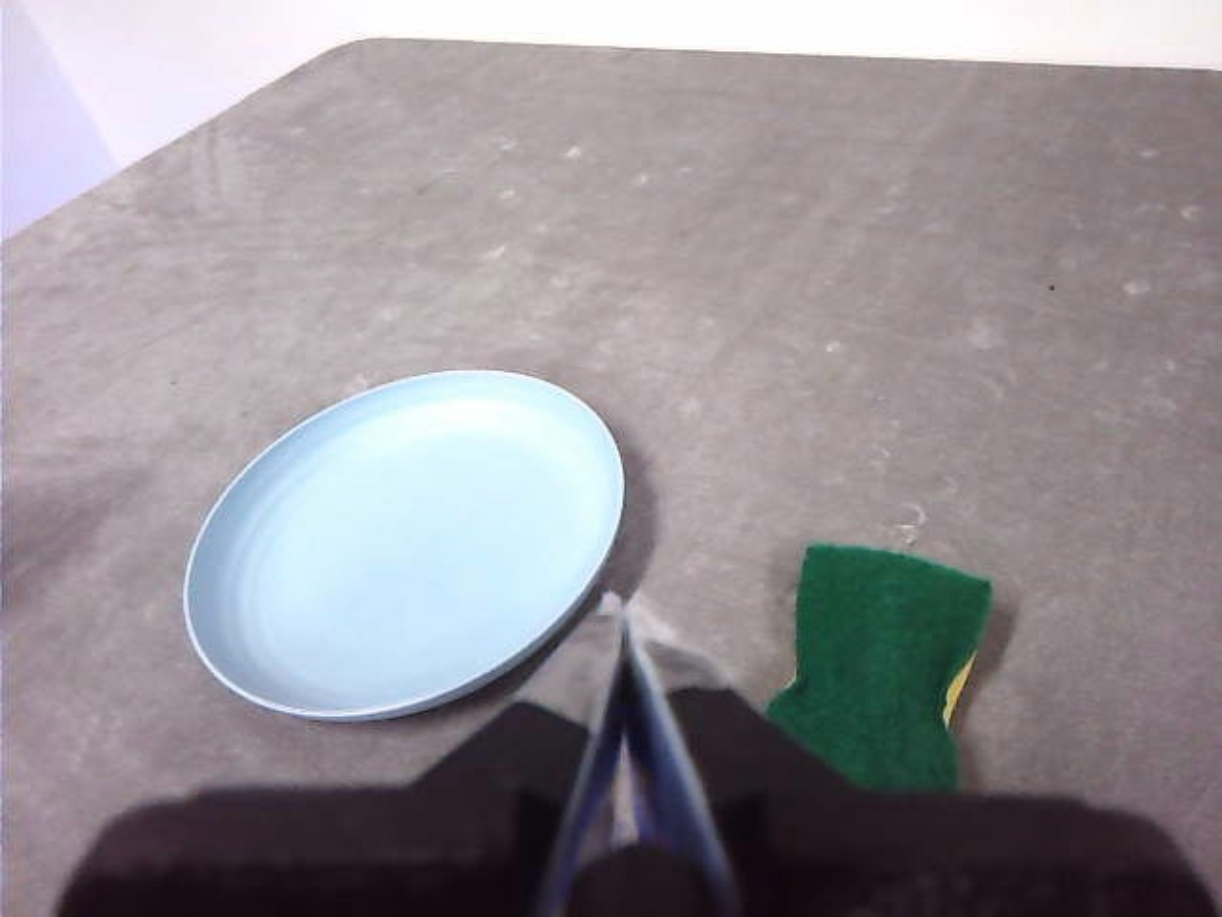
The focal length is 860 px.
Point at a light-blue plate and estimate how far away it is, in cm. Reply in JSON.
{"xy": [422, 530], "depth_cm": 41.3}
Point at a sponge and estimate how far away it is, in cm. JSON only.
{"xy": [888, 621], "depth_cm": 30.1}
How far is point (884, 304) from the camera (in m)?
0.48
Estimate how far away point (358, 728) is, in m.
0.35
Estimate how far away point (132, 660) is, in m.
0.39
